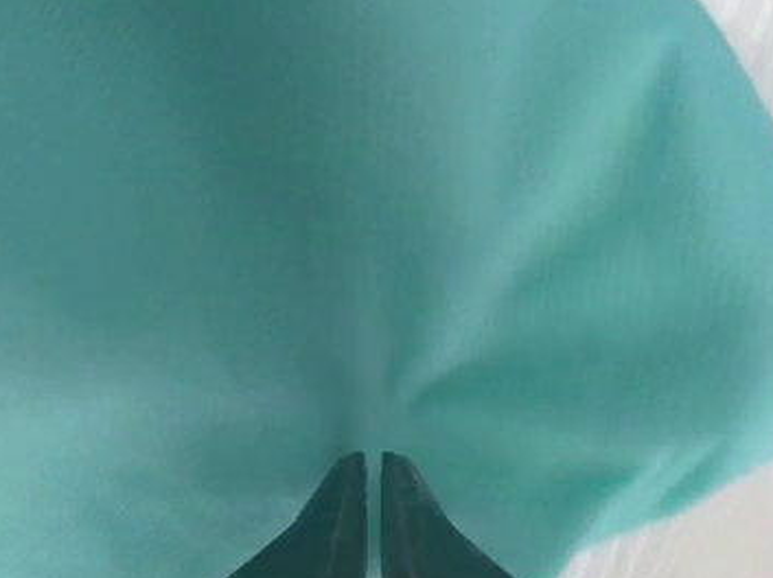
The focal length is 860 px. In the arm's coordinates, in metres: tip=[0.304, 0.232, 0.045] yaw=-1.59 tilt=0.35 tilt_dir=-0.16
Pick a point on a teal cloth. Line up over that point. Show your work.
Teal cloth: at (130, 176)
Going straight down, the gripper lands at: (374, 450)
Gap right in the picture ≈ -0.036 m
Gap up in the picture ≈ 0.050 m
Picture right, in the arm's axes = (cos(yaw), sin(yaw)) = (cos(-1.59), sin(-1.59)) = (-0.019, -1.000)
Picture up, in the arm's axes = (-sin(yaw), cos(yaw)) = (1.000, -0.019)
Move = gap right · picture right + gap up · picture up = -0.036 · (-0.019, -1.000) + 0.050 · (1.000, -0.019) = (0.051, 0.035) m
New position = tip + move = (0.304, 0.232) + (0.051, 0.035) = (0.355, 0.267) m
Distance to move = √(0.051² + 0.035²) = 0.062 m
Lined up before moving (within 0.02 m)? 0.062 ≥ 0.02, so no
